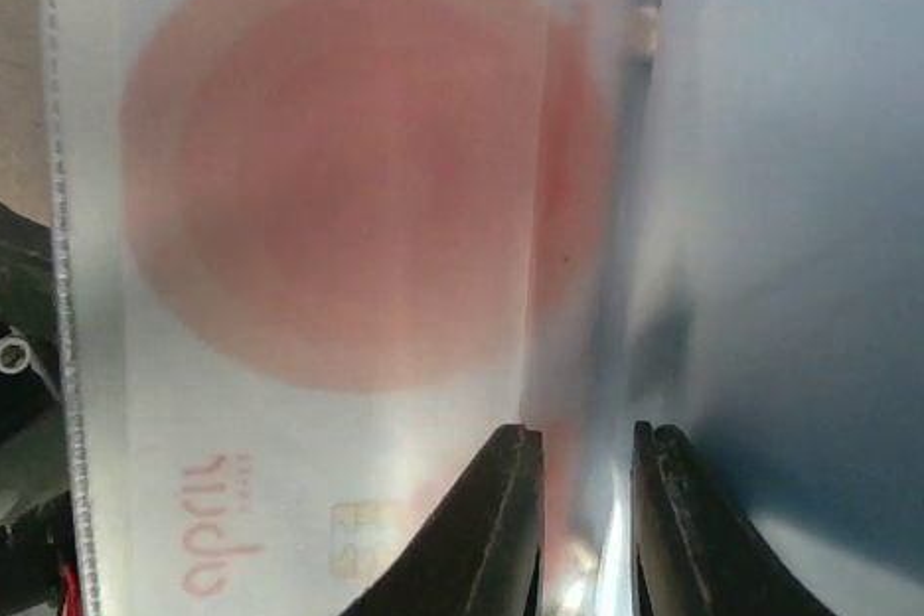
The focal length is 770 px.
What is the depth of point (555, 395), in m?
0.095
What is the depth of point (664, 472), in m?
0.079
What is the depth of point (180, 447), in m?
0.086
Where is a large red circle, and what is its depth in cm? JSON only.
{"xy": [368, 131], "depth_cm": 8.4}
